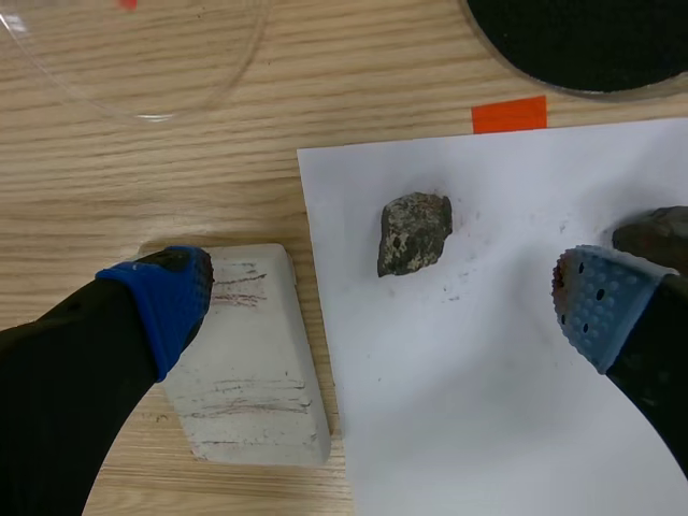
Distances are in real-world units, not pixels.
The direct distance between the spot at (20, 194) and the spot at (37, 90) works out to 41 millimetres.
Of the spot at (498, 138) and the paper at pixel (484, 409), the camera is closer to the spot at (498, 138).
The 3D distance between the paper at pixel (484, 409) and the spot at (367, 135) comes to 116 millimetres.
The spot at (644, 83) lies at roughly 109 millimetres from the camera.
The difference in camera distance, the spot at (20, 194) minus the spot at (55, 358), is 92 millimetres.
The scene depth at the spot at (37, 90) is 137 millimetres.
Along the camera's viewing axis, the spot at (367, 135) is 128 millimetres out.
Looking through the camera, the spot at (324, 233) is about 144 millimetres away.
